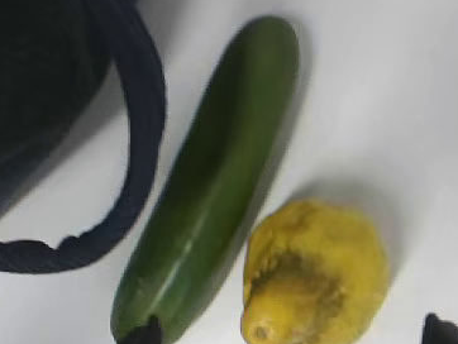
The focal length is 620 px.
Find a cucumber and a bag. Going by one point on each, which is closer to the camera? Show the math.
Cucumber: pixel (198, 225), depth: about 28.5 cm
Bag: pixel (4, 42), depth: about 22.0 cm
Depths: 22.0 < 28.5
Closer to the camera: bag
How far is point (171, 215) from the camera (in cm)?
28.9
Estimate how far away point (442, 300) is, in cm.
30.9
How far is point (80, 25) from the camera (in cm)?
26.1
